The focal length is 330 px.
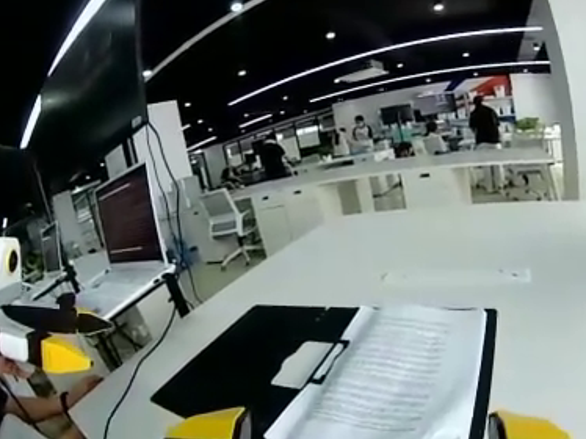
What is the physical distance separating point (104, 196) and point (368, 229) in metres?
0.819

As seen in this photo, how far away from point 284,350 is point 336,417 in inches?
7.87

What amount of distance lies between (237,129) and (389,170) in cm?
395.4

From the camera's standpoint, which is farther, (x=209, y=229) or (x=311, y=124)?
(x=311, y=124)

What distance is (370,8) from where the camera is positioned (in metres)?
3.608

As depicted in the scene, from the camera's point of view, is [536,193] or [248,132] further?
[248,132]

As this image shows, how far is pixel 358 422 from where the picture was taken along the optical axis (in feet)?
0.968

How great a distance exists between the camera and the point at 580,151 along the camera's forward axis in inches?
72.82

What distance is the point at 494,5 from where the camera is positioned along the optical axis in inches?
132.48

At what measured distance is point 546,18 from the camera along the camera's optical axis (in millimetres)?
1866

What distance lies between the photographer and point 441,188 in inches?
91.73

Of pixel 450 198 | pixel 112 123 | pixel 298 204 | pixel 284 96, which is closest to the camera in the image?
pixel 112 123

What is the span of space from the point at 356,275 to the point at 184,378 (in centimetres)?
42.7

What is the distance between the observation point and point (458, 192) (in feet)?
8.064

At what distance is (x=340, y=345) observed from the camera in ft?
1.496

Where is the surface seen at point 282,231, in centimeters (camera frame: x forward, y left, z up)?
(312.3, 9.6, -10.8)

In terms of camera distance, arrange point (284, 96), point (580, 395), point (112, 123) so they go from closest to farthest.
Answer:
point (580, 395) → point (112, 123) → point (284, 96)

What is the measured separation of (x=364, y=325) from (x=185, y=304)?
592 mm

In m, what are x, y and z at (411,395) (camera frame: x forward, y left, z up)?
(0.310, -0.126, -0.193)

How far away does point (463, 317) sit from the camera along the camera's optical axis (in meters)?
0.427

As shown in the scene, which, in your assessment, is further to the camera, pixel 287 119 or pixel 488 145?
pixel 287 119

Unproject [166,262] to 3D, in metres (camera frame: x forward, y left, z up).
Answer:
(0.697, 0.283, -0.085)

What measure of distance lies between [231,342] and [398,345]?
1.035ft
